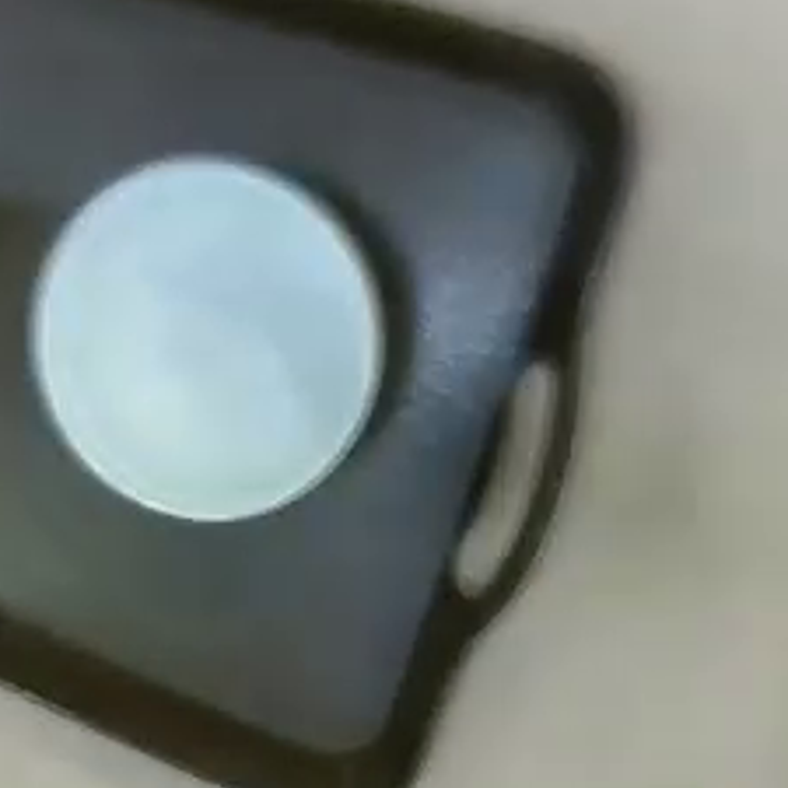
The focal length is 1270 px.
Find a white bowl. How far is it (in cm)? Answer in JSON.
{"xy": [208, 316], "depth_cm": 43.0}
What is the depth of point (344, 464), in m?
0.453
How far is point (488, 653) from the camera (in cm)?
45.7
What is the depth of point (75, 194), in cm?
46.3
